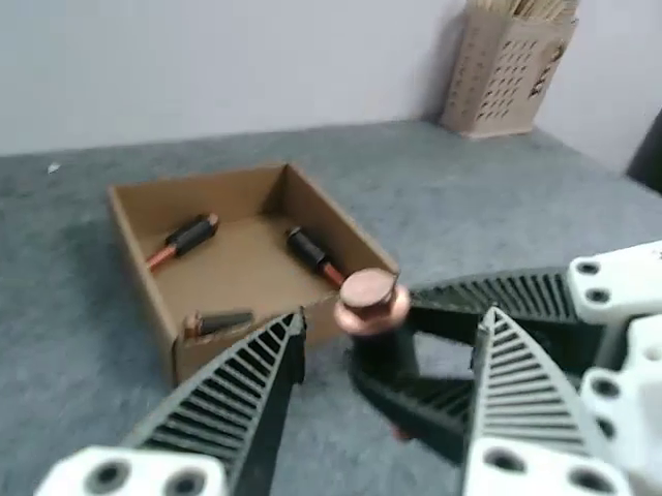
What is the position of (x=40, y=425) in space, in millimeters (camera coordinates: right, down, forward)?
(-178, 109, 287)

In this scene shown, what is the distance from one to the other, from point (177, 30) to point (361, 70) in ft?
0.86

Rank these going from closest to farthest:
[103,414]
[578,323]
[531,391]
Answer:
[531,391] → [578,323] → [103,414]

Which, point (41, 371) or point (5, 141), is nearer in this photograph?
point (41, 371)

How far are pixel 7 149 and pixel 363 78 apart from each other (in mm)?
463

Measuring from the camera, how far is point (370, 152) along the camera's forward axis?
645 mm

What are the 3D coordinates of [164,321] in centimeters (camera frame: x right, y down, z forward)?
(-10.5, 4.7, 29.5)

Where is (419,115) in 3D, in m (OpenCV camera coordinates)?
(0.148, -0.222, 0.782)

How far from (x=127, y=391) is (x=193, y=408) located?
0.26 metres

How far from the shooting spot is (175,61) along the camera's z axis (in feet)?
1.82

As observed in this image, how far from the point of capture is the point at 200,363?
0.30 metres

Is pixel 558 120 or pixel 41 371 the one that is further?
pixel 558 120

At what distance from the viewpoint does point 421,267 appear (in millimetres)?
466

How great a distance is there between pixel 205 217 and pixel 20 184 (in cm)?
20.0

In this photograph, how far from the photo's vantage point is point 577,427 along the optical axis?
0.270 feet

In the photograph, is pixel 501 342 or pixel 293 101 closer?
pixel 501 342

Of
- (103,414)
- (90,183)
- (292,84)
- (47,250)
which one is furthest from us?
(292,84)

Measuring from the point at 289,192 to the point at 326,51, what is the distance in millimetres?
256

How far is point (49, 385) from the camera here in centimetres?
30.8

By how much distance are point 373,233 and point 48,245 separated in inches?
12.12

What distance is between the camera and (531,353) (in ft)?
0.33

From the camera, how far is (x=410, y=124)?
743mm

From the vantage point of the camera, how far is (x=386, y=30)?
2.151 feet
